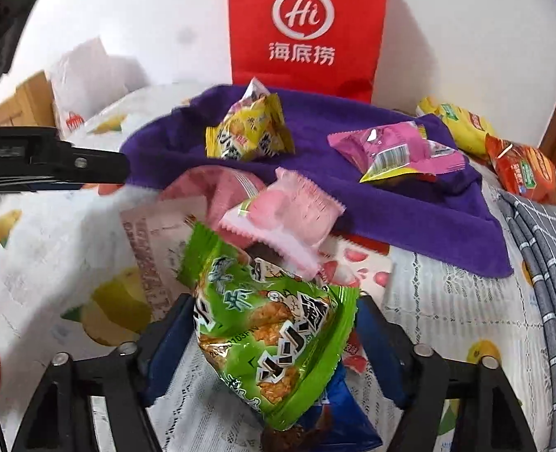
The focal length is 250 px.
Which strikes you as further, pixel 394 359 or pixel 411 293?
pixel 411 293

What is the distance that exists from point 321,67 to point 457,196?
0.837 feet

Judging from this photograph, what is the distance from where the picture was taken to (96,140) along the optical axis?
29.9 centimetres

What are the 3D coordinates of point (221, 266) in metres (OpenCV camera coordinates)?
(-0.021, 0.015, 0.090)

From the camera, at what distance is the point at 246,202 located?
132 mm

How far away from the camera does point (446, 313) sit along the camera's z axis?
14.1cm

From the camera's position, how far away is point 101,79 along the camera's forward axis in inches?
15.77

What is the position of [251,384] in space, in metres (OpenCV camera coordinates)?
(-0.010, 0.058, 0.080)

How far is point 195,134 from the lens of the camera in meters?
0.265

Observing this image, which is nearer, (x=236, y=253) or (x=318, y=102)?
(x=236, y=253)

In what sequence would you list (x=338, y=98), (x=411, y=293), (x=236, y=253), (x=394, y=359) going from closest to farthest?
(x=394, y=359) < (x=236, y=253) < (x=411, y=293) < (x=338, y=98)

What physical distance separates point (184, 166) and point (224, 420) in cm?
18.0

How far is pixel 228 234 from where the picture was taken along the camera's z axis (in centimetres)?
12.6

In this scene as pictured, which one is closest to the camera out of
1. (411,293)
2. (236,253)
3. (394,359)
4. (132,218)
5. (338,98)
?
(394,359)

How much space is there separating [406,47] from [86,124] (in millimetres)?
612

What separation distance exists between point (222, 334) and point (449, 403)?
0.140 meters

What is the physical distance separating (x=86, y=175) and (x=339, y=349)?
5.75 inches

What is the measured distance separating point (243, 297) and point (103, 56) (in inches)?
24.91

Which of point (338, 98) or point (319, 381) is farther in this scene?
point (338, 98)

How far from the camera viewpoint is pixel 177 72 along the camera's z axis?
47.1cm

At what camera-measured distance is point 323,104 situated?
12.37 inches

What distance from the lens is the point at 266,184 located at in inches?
7.08

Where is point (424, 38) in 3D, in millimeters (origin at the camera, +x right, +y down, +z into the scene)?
(264, -340, 304)
